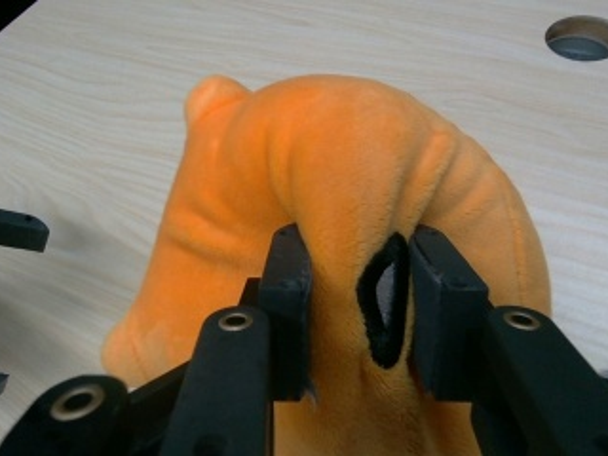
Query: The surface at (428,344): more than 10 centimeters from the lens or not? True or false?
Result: false
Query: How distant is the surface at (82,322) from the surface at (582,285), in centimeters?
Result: about 27.8 centimeters
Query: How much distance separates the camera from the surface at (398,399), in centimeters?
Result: about 8.7 centimeters
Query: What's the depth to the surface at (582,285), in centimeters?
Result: about 20.0 centimeters
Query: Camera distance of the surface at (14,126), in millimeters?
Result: about 364 millimeters
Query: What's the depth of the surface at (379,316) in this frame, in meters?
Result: about 0.087 meters
